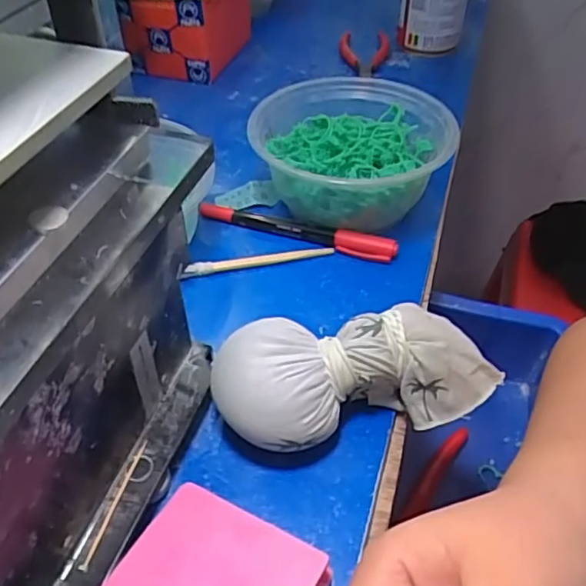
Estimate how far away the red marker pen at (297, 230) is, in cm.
40.7
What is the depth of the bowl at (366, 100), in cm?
42.4
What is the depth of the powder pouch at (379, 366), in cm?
30.3
